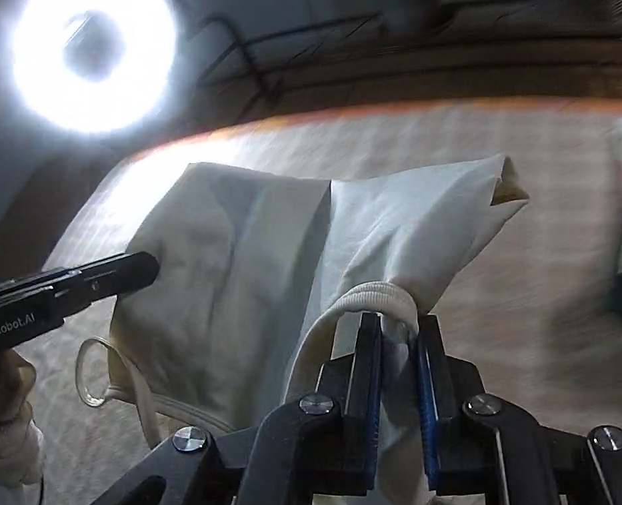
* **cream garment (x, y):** [269, 262]
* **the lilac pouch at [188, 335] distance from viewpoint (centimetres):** Lilac pouch not found.
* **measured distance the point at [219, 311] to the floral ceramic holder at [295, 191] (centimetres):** Not visible.
